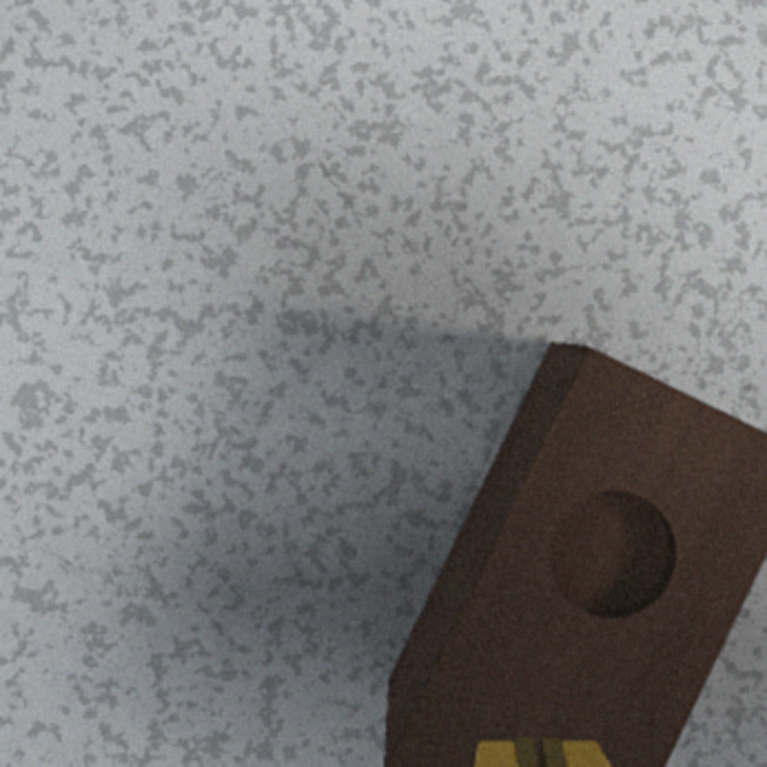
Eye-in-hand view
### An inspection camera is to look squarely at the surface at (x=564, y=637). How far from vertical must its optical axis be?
about 0 degrees

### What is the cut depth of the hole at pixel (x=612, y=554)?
about 0.005 m

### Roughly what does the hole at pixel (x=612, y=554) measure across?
about 0.020 m

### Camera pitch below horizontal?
about 87 degrees

